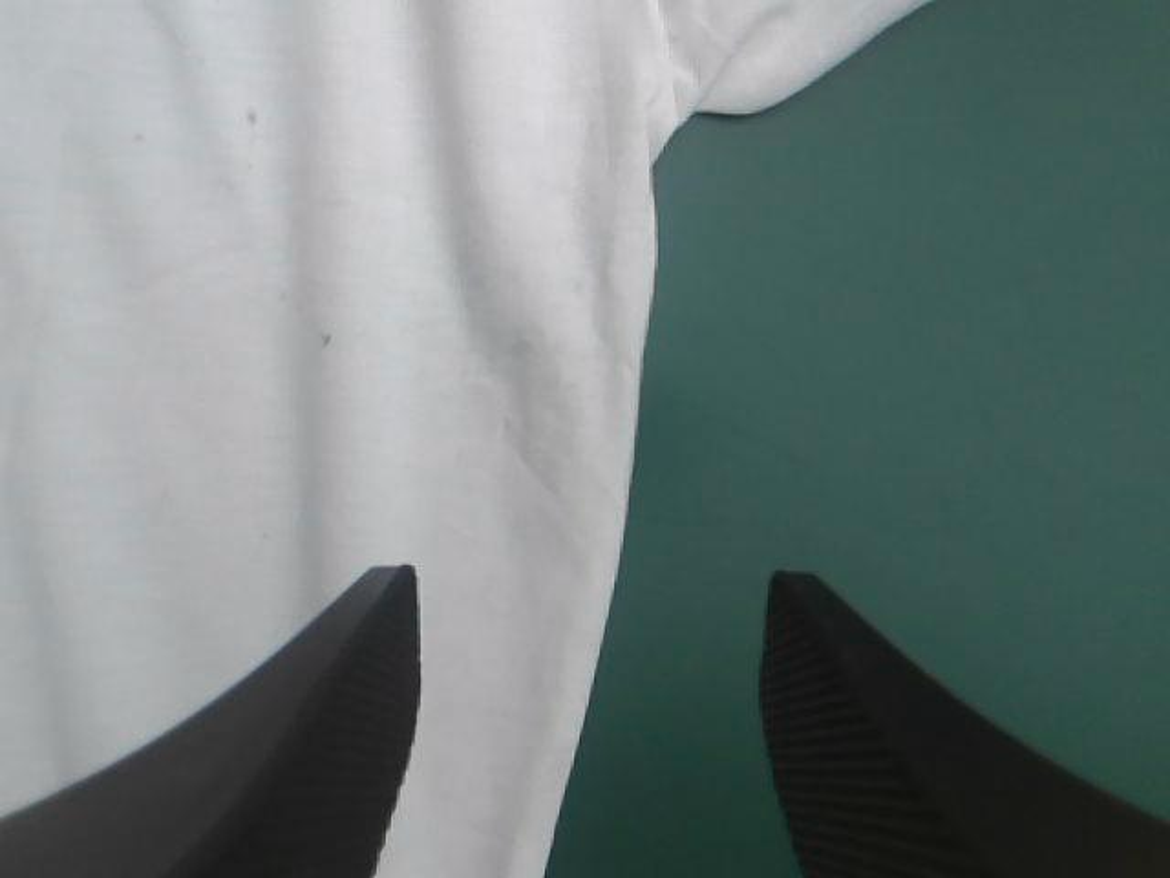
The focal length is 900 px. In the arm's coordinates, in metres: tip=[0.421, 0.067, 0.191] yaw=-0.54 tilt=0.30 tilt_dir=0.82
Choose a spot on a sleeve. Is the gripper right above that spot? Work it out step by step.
Sleeve: at (741, 53)
Going straight down, the gripper lands at: (560, 494)
Offset right in the picture ≈ 0.042 m
Offset up in the picture ≈ 0.109 m
Picture right, in the arm's axes = (cos(yaw), sin(yaw)) = (cos(-0.54), sin(-0.54)) = (0.858, -0.514)
Picture up, in the arm's axes = (-sin(yaw), cos(yaw)) = (0.514, 0.858)
Move = offset right × picture right + offset up × picture up = 0.042 × (0.858, -0.514) + 0.109 × (0.514, 0.858) = (0.092, 0.072) m
Target = tip + move = (0.421, 0.067) + (0.092, 0.072) = (0.513, 0.139) m
Distance to move = √(0.092² + 0.072²) = 0.117 m
Lined up (within 0.02 m)? 0.117 ≥ 0.02, so no
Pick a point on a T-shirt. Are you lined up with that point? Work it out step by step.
T-shirt: at (326, 246)
Going straight down, the gripper lands at: (560, 494)
Offset right in the picture ≈ -0.057 m
Offset up in the picture ≈ 0.059 m
Picture right, in the arm's axes = (cos(yaw), sin(yaw)) = (cos(-0.54), sin(-0.54)) = (0.858, -0.514)
Picture up, in the arm's axes = (-sin(yaw), cos(yaw)) = (0.514, 0.858)
Move = offset right × picture right + offset up × picture up = -0.057 × (0.858, -0.514) + 0.059 × (0.514, 0.858) = (-0.019, 0.080) m
Target = tip + move = (0.421, 0.067) + (-0.019, 0.080) = (0.402, 0.147) m
Distance to move = √((-0.019)² + 0.080²) = 0.082 m
Lined up (within 0.02 m)? 0.082 ≥ 0.02, so no
